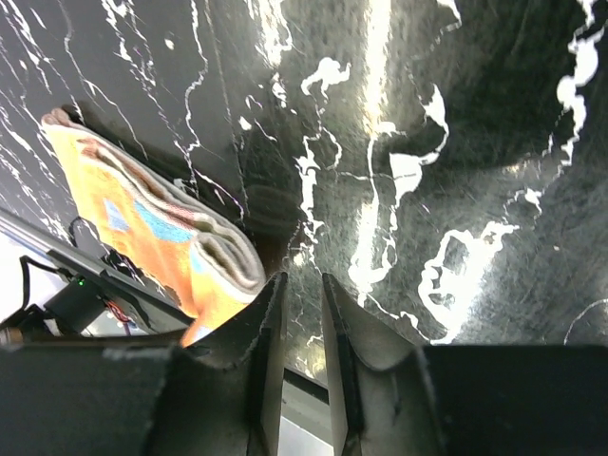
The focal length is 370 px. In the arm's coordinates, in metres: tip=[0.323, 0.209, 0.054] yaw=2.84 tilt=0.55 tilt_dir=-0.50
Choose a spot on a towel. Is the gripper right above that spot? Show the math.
Towel: at (205, 263)
Where the gripper would land: (354, 213)
Error right in the image ≈ -0.071 m
Error up in the image ≈ -0.040 m
Image right, in the arm's axes = (cos(yaw), sin(yaw)) = (cos(2.84), sin(2.84)) = (-0.955, 0.297)
Image up, in the arm's axes = (-sin(yaw), cos(yaw)) = (-0.297, -0.955)
Move = error right * image right + error up * image up = -0.071 * (-0.955, 0.297) + (-0.040) * (-0.297, -0.955) = (0.080, 0.017) m
Target = tip + move = (0.323, 0.209) + (0.080, 0.017) = (0.403, 0.226) m
Distance to move = sqrt(0.080^2 + 0.017^2) = 0.082 m
Lined up (within 0.02 m)? 0.082 >= 0.02, so no
